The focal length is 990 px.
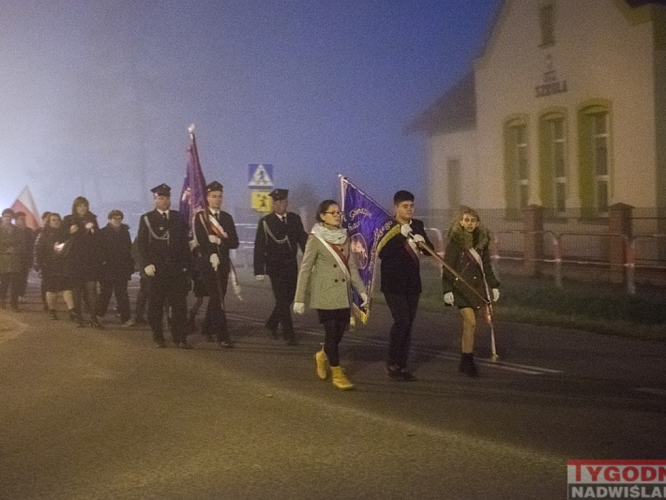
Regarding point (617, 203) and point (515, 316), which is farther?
point (617, 203)

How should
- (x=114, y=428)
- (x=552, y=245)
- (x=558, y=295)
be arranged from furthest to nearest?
(x=552, y=245) > (x=558, y=295) > (x=114, y=428)

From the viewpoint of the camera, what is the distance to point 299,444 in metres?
6.88

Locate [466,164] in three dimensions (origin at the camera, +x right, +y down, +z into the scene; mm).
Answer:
(4037, -2596, 29906)

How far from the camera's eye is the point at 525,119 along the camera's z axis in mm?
25500

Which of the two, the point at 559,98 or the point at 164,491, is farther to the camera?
the point at 559,98

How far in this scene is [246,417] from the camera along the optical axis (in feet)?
25.6

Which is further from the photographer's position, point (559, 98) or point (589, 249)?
point (559, 98)

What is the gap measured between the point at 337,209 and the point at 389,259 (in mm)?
712

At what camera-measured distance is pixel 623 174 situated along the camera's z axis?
22.0m

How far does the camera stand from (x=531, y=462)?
620 cm

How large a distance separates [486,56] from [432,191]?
6016mm

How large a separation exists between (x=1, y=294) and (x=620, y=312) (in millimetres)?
10854

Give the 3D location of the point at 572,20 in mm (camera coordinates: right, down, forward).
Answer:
(5674, -5442, 23391)

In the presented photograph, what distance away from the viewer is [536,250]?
21344 mm

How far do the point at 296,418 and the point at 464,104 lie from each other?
24.4 metres

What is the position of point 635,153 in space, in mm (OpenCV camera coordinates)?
(6616, -2101, 21578)

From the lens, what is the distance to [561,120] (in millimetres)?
24359

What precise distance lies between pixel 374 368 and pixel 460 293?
1.35 metres

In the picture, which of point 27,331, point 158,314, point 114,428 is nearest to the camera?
point 114,428

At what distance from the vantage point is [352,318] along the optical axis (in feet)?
32.3

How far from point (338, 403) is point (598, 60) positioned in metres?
16.5

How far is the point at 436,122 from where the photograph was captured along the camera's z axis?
3119cm
